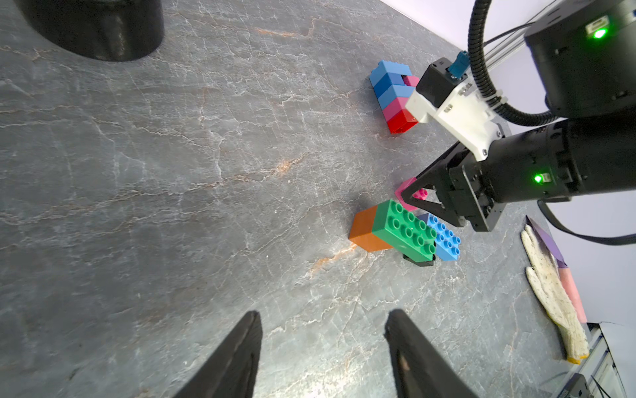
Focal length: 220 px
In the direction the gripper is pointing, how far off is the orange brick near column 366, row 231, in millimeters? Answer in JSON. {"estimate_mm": 124}
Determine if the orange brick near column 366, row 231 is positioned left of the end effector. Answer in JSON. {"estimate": false}
